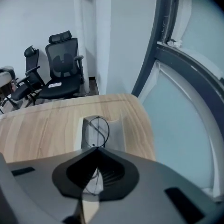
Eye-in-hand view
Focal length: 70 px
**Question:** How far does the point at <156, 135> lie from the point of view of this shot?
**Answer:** 53.3 centimeters.

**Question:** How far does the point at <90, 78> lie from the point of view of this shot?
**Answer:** 149.0 centimeters.

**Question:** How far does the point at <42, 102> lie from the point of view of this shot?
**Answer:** 103.0 centimeters.

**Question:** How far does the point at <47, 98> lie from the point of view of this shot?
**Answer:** 57.7 centimeters.

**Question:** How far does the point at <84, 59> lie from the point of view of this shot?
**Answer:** 83.3 centimeters.

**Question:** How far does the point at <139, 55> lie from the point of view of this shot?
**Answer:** 38.6 centimeters.

